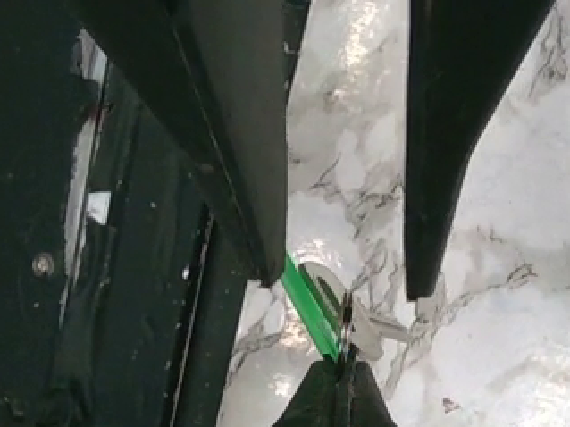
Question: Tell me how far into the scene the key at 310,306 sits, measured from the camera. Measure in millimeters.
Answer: 146mm

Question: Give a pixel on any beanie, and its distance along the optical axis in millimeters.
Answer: Beanie not visible

